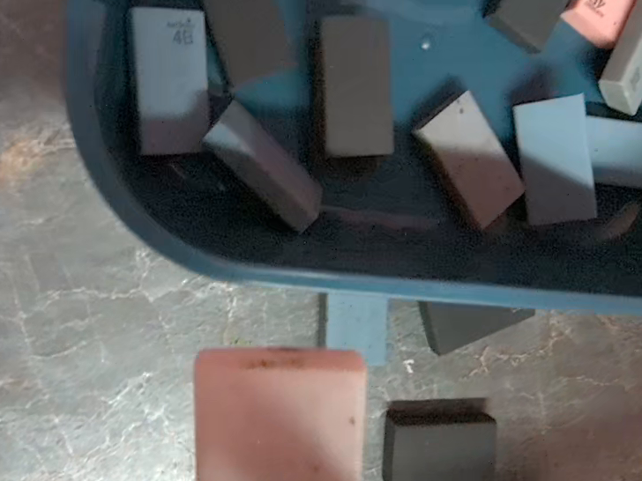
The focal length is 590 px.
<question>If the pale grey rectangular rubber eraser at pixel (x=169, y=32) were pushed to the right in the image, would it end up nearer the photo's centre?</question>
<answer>yes</answer>
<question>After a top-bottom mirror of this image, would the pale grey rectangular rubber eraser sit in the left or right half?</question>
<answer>left</answer>
